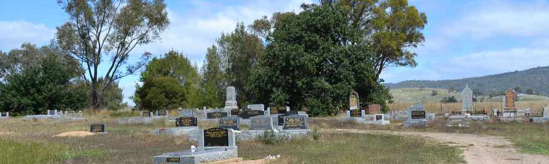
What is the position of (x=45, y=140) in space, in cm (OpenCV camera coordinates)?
(-769, 196, 1883)

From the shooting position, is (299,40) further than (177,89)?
No

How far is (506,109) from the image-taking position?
36.1m

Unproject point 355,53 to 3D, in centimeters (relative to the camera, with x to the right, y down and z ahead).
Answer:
(597, -208, 4181)

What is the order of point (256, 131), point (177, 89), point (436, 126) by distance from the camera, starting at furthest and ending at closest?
point (177, 89) → point (436, 126) → point (256, 131)

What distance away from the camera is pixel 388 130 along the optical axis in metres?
26.6

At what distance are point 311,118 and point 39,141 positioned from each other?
20074 mm

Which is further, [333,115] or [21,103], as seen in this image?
[21,103]

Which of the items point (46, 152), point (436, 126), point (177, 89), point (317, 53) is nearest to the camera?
point (46, 152)

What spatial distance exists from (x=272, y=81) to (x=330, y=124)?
12.6 meters

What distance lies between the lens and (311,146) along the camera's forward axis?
1750cm

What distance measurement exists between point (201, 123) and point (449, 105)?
28606 mm

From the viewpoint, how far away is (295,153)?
1517 cm

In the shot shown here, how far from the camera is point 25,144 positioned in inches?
648

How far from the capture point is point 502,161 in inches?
512

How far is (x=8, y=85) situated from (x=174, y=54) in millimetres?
25481

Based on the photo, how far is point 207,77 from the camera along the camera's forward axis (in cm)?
5810

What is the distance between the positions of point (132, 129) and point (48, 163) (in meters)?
14.1

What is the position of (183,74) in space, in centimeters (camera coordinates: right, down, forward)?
(-1129, -99, 6982)

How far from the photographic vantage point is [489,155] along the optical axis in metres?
14.5

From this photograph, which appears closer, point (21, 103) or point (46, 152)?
point (46, 152)

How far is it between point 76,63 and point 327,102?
92.2 feet

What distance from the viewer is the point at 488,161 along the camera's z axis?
43.3ft
